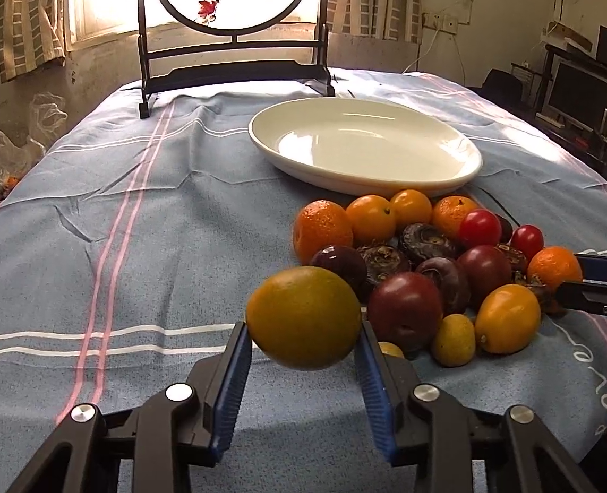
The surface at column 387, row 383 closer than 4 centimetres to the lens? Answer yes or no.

no

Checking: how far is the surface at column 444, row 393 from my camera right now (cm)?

7.5 centimetres

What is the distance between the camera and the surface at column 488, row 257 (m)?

0.175 metres

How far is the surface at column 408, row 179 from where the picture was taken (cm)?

31.0 centimetres

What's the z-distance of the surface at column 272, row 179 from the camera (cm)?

30.2 centimetres

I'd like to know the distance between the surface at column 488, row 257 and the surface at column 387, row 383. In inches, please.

5.2 inches

